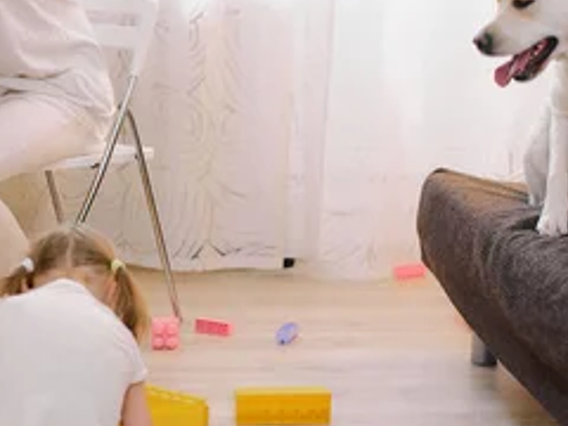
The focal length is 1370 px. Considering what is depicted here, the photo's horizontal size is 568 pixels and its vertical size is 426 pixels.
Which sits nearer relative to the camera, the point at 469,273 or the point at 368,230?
the point at 469,273

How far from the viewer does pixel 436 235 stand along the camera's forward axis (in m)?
2.80

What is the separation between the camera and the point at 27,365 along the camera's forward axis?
1.79 m

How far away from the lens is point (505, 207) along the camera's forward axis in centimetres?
264

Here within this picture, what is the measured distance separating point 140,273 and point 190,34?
25.5 inches

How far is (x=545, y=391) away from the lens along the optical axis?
2220 mm

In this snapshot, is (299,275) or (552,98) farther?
(299,275)

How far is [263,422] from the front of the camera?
2.54 meters

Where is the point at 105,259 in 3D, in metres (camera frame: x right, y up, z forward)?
(-0.26, -0.07, 1.97)

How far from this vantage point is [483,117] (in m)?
3.68

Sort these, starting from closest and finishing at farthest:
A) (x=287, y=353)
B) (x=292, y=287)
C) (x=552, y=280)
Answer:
1. (x=552, y=280)
2. (x=287, y=353)
3. (x=292, y=287)

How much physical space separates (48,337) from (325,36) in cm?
193

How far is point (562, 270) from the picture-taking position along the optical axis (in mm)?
2143

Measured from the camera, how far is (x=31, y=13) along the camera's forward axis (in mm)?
2819

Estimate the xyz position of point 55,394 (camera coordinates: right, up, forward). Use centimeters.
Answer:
(-29, -23, 177)

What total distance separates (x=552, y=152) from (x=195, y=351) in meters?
0.93

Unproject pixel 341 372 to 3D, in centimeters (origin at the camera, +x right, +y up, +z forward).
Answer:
(12, -33, 287)

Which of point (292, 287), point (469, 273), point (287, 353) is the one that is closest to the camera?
point (469, 273)

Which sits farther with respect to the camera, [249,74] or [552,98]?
[249,74]

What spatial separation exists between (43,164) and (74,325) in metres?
1.06

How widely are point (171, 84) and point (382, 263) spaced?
737 millimetres

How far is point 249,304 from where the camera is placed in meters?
3.40

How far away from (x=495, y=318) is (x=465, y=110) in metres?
1.31
